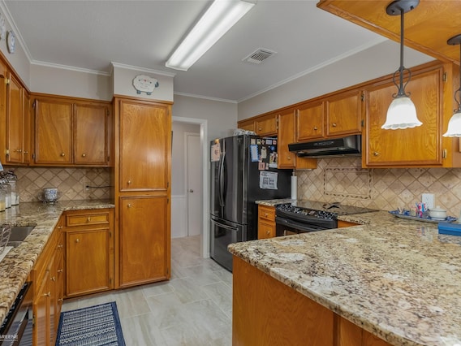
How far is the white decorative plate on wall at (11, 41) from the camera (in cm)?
201.4
